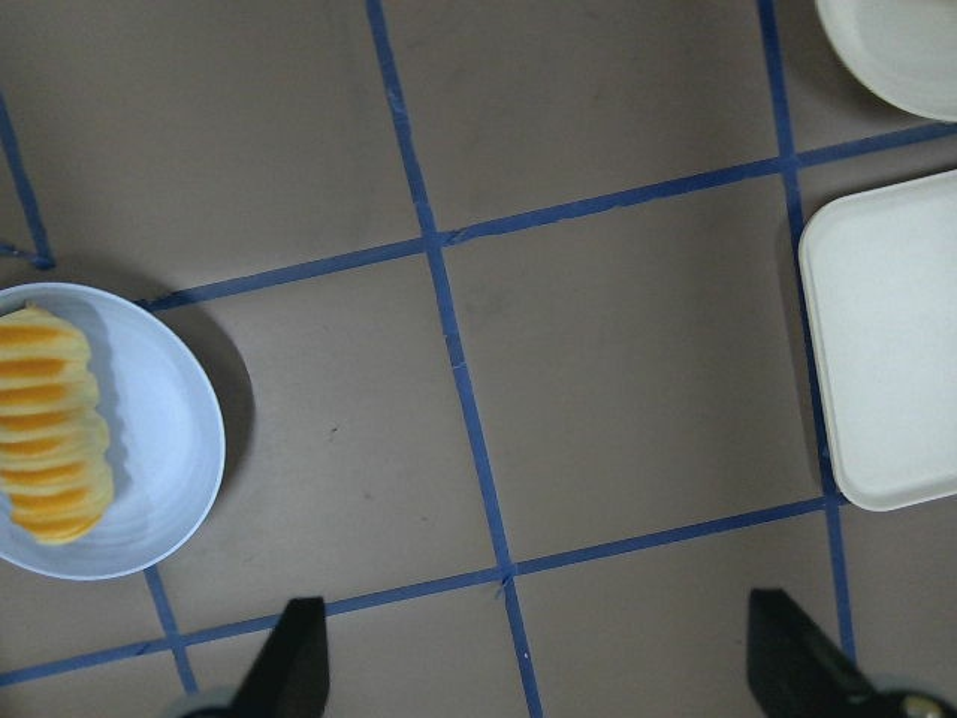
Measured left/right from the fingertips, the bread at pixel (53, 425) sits 0.279 m left.
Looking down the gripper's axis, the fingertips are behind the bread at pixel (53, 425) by 0.270 m.
